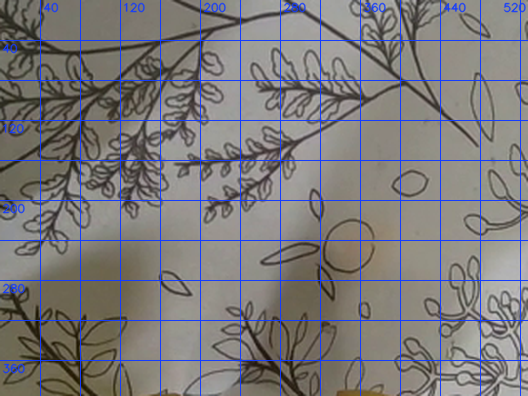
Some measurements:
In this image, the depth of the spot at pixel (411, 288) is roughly 4 in.
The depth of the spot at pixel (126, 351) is 4 in.
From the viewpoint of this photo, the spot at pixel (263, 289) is 4 in away.
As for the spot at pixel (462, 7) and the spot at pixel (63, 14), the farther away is the spot at pixel (462, 7).
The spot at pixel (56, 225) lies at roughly 3 in from the camera.
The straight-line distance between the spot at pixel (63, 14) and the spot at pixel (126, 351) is 2 in.
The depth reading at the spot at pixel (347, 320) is 4 in.
